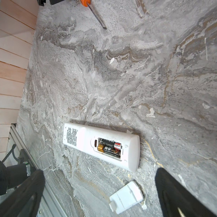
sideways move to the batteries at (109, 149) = 1.9 centimeters right
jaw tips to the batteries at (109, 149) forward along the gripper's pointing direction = 8.4 centimeters
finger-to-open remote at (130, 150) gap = 8.7 centimeters
